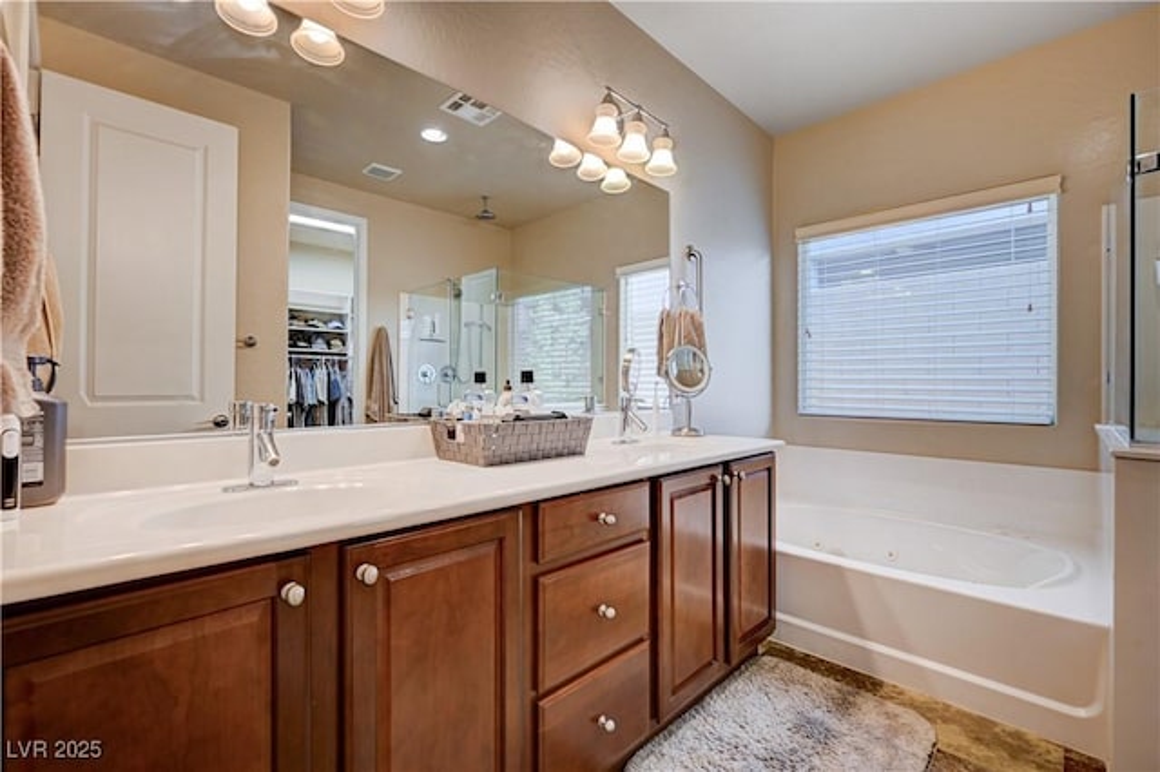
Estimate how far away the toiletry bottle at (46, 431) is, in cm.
88.7
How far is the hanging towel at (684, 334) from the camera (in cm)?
238.9
